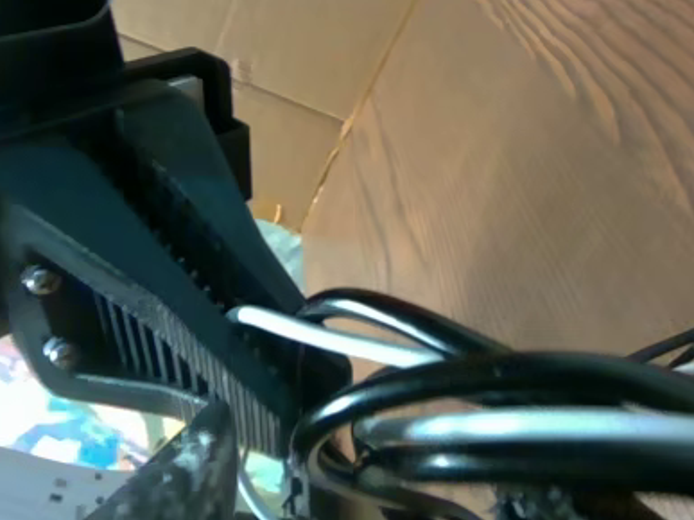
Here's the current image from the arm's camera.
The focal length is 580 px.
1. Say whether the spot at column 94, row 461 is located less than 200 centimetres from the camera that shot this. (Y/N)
Y
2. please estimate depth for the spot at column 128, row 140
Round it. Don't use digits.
Thirteen centimetres
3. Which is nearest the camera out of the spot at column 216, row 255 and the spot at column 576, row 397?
The spot at column 576, row 397
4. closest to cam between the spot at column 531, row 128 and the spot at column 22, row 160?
The spot at column 22, row 160
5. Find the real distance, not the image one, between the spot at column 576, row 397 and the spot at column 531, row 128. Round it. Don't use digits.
Thirty-eight centimetres
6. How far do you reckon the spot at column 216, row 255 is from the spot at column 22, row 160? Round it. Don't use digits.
Four centimetres
